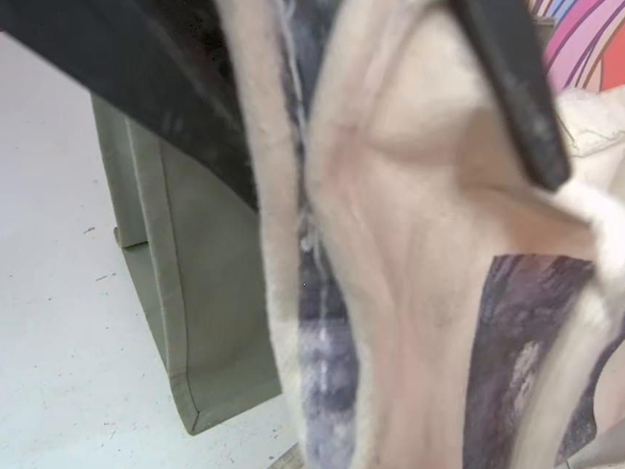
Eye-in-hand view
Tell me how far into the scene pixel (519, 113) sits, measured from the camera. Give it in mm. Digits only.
77

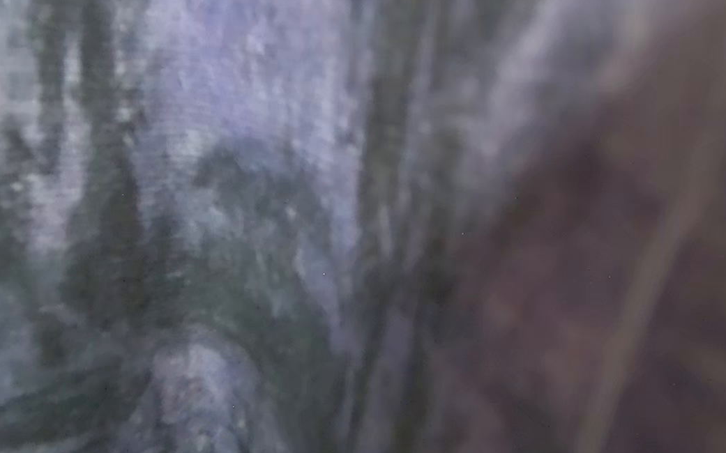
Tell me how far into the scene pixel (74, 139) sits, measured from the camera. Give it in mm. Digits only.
65

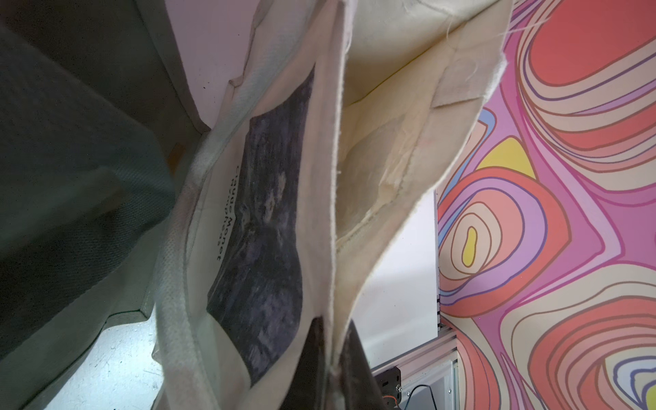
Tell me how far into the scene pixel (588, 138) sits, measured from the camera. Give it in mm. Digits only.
393

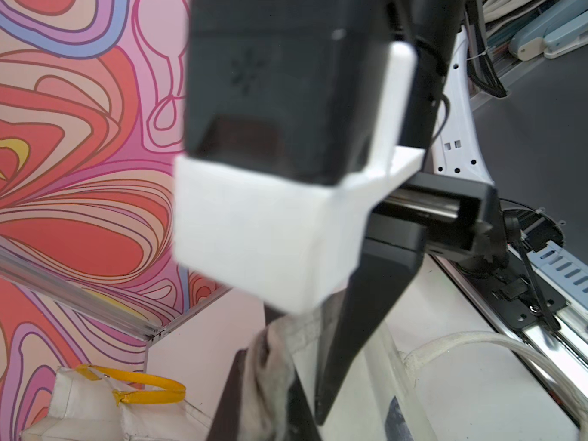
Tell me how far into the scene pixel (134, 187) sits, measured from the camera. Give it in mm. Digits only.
568

